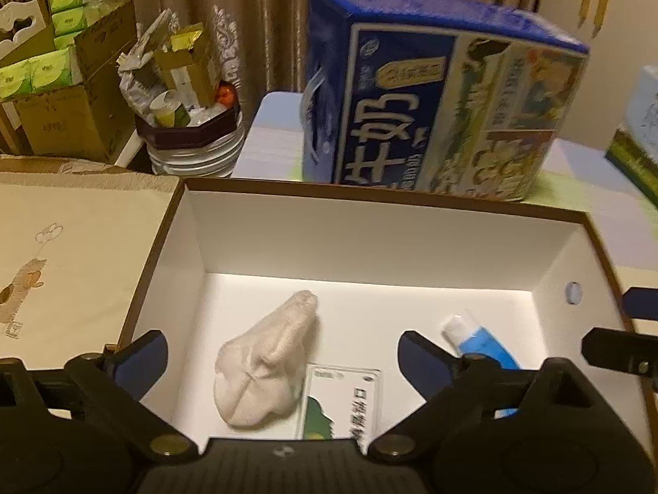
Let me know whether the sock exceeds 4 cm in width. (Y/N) Y.
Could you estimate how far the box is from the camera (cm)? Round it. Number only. 30
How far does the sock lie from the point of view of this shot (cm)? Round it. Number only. 24
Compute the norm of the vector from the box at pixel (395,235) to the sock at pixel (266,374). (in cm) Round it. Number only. 15
